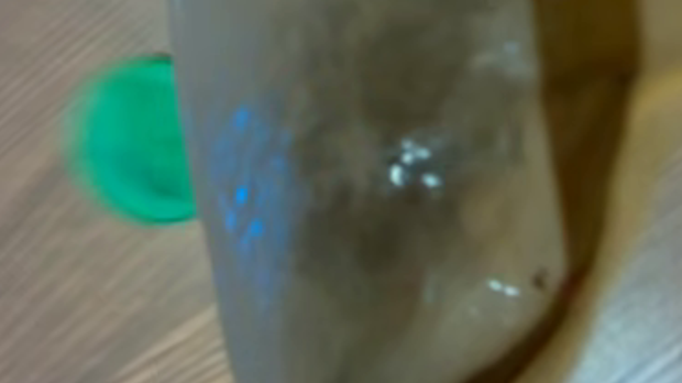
the surface at (616, 140) vs the surface at (59, 275) farther:
the surface at (59, 275)
camera-to-surface at (160, 15) distance:
12 in
the surface at (642, 350) z distance from camera:
12 in
measured depth of the surface at (494, 4):
11 in
the surface at (505, 160) observed depth:
12 in
